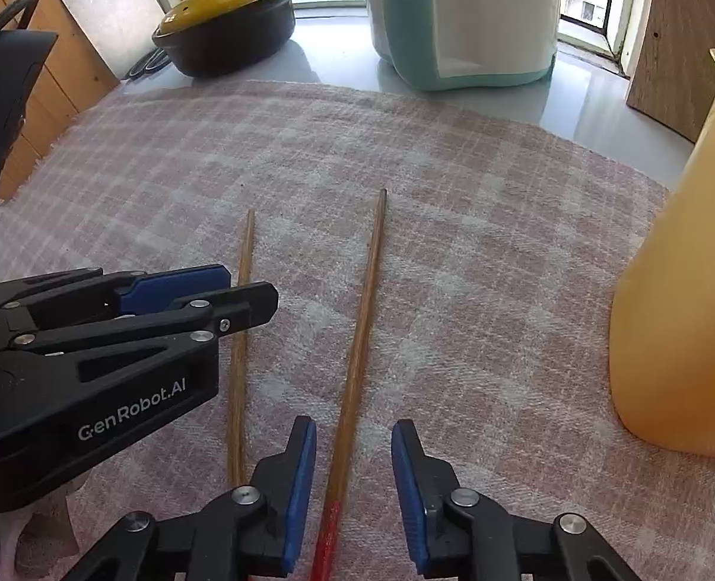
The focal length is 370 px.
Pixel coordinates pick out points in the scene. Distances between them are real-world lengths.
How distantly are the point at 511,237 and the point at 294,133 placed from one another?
0.547 ft

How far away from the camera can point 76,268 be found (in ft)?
0.73

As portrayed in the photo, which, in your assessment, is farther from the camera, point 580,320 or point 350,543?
point 580,320

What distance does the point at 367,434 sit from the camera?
0.14 m

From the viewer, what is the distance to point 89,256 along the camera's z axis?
226 millimetres

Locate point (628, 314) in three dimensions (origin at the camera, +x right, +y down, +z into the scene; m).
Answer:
(0.117, 0.007, 0.126)

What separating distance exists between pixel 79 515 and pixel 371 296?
209 mm

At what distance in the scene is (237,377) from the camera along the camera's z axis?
0.16 meters

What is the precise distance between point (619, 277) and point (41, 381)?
0.769ft

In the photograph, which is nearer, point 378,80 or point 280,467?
point 280,467

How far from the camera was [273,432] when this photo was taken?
147 millimetres

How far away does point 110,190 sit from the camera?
26.2cm

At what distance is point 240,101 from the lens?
0.940ft

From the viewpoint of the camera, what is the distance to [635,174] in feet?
0.63

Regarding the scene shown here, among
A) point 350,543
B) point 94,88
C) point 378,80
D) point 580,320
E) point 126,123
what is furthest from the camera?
point 94,88

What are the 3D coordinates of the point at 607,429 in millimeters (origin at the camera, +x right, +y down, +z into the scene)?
(112, 58, 125)

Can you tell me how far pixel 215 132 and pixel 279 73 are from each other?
102 mm

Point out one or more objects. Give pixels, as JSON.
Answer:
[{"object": "yellow plastic tub", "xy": [713, 298]}]
